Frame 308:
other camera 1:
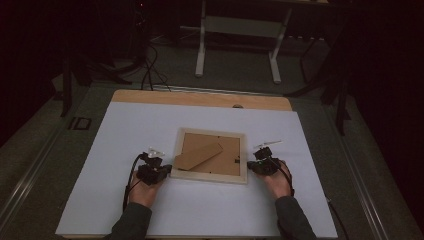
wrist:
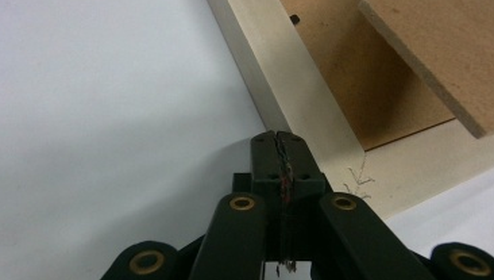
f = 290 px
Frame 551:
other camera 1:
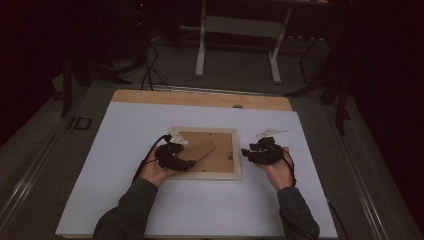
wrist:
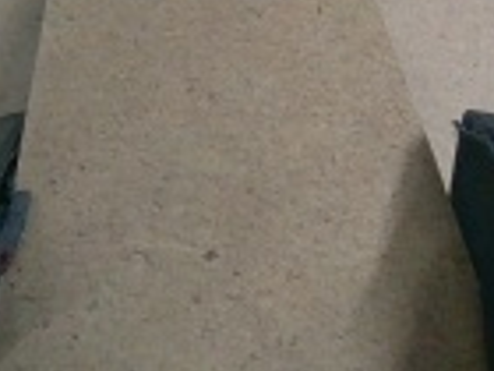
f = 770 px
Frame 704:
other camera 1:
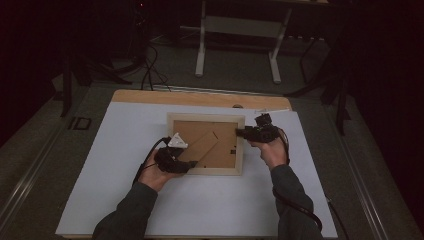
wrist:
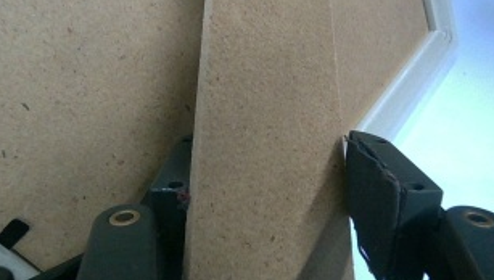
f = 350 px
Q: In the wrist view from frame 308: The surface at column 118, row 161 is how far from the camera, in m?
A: 0.130
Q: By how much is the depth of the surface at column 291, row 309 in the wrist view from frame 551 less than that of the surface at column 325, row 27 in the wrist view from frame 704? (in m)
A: 0.022
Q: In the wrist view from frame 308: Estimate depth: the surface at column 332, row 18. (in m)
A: 0.179
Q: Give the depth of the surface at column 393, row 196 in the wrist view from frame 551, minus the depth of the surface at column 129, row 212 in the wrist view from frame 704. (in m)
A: 0.020
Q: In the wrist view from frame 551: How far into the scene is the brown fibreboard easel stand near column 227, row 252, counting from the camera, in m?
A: 0.081
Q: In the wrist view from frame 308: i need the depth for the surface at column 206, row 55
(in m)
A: 0.157
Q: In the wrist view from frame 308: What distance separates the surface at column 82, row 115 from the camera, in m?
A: 0.134
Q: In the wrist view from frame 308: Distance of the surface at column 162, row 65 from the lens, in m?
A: 0.150
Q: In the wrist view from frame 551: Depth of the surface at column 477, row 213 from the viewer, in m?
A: 0.087
